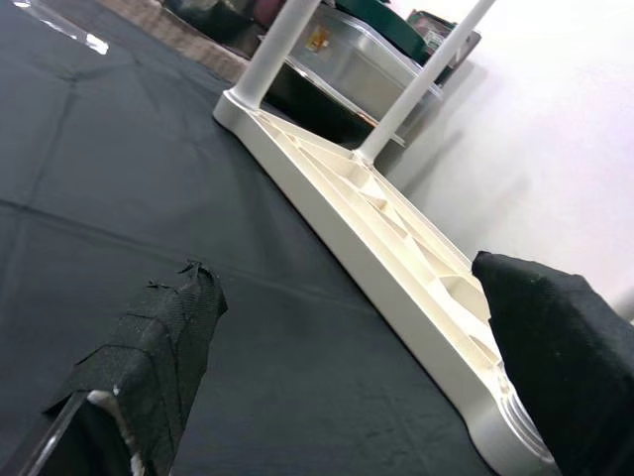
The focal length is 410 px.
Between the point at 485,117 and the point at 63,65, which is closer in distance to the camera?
the point at 63,65

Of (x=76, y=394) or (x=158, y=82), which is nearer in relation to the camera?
(x=76, y=394)

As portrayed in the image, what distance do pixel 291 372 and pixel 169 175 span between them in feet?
0.69

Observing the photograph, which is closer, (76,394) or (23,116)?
(76,394)

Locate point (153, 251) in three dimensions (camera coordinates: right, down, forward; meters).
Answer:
(-0.108, 0.007, 0.261)

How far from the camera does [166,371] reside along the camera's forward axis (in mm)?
70

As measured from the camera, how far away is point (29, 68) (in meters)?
0.34

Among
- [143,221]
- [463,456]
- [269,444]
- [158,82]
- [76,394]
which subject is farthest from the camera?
[158,82]

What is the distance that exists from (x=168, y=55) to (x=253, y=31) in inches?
23.14

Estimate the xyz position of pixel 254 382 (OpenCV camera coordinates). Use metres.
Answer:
(-0.036, 0.081, 0.230)

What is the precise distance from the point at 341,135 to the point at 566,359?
904 mm

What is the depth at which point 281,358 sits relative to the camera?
0.856 ft

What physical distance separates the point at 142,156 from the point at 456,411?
0.36m

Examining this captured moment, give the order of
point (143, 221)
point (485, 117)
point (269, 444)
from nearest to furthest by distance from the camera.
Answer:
point (269, 444)
point (143, 221)
point (485, 117)

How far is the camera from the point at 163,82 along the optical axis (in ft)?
1.77

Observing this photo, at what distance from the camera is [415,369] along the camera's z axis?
0.37 meters

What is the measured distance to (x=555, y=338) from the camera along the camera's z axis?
0.242 feet

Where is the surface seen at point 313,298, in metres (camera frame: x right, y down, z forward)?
(-0.003, 0.051, 0.351)

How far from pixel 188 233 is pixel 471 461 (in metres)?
0.28

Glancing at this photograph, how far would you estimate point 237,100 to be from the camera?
0.55m

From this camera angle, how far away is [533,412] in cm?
7.9

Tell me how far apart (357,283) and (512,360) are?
0.35 metres

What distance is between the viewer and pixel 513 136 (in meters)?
0.82
